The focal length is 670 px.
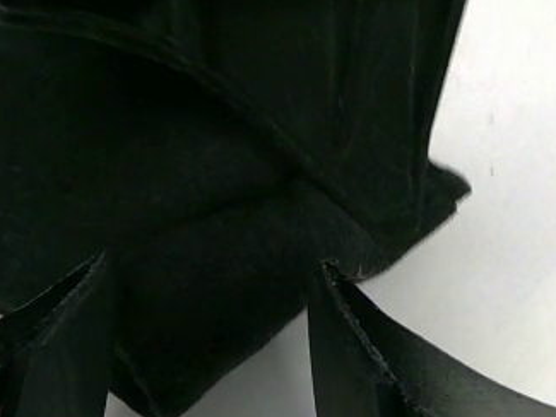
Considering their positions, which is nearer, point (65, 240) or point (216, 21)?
point (216, 21)

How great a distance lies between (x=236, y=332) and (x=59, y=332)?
2.98 inches

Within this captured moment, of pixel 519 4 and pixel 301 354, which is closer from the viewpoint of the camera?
pixel 301 354

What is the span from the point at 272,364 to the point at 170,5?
4.02 inches

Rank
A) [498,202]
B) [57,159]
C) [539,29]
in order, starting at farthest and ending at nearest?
[539,29] → [498,202] → [57,159]

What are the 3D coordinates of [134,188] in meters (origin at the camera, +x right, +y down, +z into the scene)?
(-0.039, -0.005, 0.179)

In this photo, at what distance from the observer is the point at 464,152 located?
0.225 m

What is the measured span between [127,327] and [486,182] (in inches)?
5.06

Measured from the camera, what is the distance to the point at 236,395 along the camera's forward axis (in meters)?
0.181

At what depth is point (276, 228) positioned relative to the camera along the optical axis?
0.177 m

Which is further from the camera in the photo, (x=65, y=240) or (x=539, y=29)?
(x=539, y=29)

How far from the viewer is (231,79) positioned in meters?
0.144

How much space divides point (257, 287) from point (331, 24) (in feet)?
0.223

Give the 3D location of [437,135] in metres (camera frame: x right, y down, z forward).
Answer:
(0.052, -0.024, 0.223)

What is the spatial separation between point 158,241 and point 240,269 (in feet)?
0.075

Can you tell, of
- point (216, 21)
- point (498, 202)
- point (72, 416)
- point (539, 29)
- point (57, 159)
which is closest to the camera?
point (72, 416)

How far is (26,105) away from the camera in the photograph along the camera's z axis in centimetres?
17.8

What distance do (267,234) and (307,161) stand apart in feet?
0.084

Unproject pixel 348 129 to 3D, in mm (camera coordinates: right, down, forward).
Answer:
(16, -19, 159)

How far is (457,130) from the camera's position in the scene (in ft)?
0.743

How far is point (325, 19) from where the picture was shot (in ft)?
0.470

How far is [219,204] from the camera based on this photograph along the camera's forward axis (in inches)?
7.13

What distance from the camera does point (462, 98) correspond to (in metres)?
0.231
